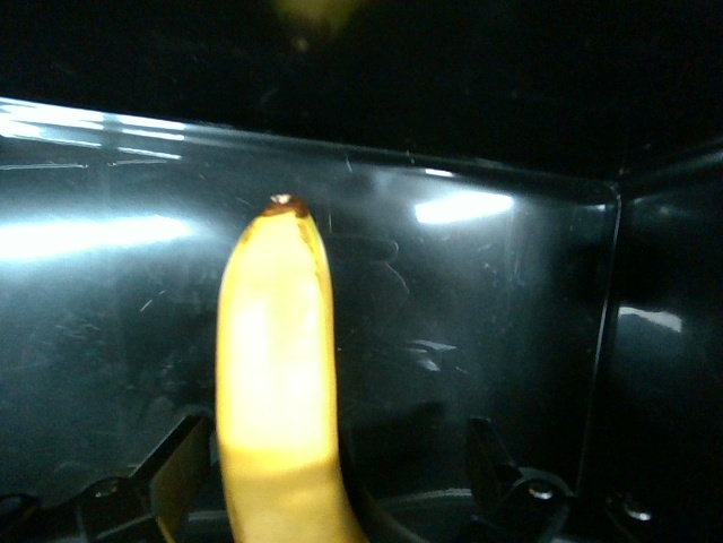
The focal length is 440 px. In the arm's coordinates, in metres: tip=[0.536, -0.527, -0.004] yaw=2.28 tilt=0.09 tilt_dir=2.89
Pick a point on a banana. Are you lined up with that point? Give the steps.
Banana: at (277, 373)
Spot straight below the gripper: (337, 442)
Gap right in the picture ≈ -0.017 m
Gap up in the picture ≈ 0.036 m
Picture right, in the arm's axes = (cos(yaw), sin(yaw)) = (cos(2.28), sin(2.28)) = (-0.651, 0.759)
Picture up, in the arm's axes = (-sin(yaw), cos(yaw)) = (-0.759, -0.651)
Move = gap right × picture right + gap up × picture up = -0.017 × (-0.651, 0.759) + 0.036 × (-0.759, -0.651) = (-0.016, -0.036) m
Goal = tip + move = (0.536, -0.527) + (-0.016, -0.036) = (0.520, -0.563) m
Distance to move = √((-0.016)² + (-0.036)²) = 0.039 m
Lined up (within 0.02 m)? 0.039 ≥ 0.02, so no
